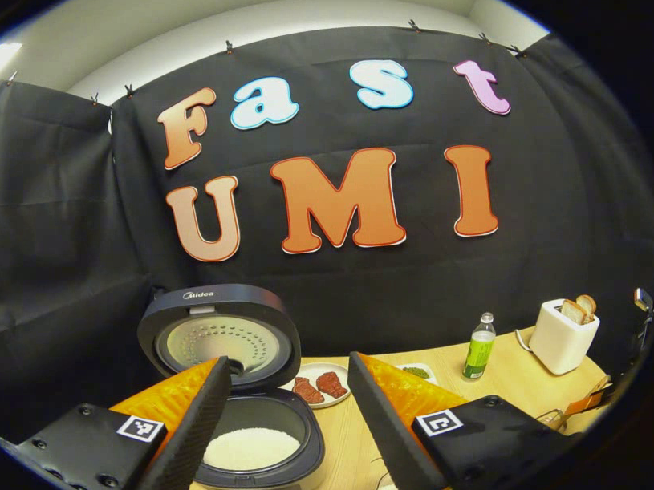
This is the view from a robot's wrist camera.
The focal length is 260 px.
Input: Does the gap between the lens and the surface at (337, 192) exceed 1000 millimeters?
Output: no
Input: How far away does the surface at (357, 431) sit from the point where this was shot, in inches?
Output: 15.1 inches
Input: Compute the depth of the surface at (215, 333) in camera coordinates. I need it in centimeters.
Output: 31.3 centimeters
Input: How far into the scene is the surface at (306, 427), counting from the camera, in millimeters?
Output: 275 millimeters
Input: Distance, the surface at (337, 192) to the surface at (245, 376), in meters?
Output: 0.548 meters
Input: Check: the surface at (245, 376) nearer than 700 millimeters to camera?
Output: yes
